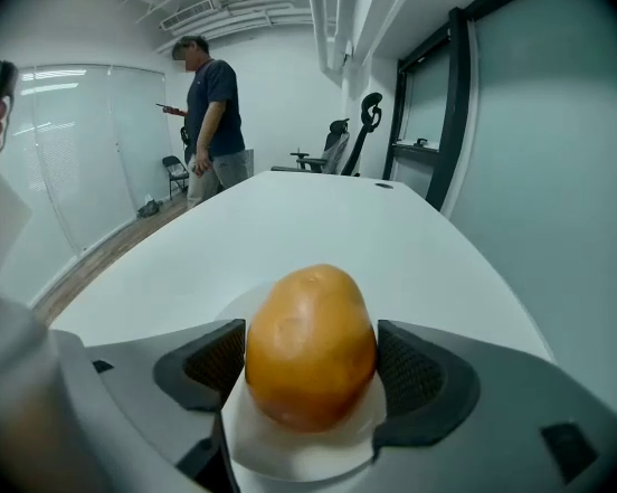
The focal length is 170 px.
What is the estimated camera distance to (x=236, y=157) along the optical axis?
1.095 metres

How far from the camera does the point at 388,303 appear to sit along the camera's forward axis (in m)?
0.174

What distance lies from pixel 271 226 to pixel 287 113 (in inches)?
111.22

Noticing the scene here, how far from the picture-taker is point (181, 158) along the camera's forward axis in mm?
2511

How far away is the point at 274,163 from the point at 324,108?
1.230m

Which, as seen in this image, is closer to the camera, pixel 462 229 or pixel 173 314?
pixel 173 314

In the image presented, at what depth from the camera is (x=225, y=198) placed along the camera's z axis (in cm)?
42.9

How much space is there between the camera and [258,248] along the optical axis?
0.831 ft

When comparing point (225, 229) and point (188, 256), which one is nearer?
point (188, 256)

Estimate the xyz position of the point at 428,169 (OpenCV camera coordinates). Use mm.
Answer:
(849, -538, 972)

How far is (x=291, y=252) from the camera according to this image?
0.249 m

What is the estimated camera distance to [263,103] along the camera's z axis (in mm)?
2141

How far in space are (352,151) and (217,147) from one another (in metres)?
0.909

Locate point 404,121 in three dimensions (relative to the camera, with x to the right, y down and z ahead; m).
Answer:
(0.910, -1.183, 1.238)

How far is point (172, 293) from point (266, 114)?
3.053m

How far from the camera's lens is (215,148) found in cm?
98.6

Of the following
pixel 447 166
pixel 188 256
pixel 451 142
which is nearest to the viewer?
pixel 188 256
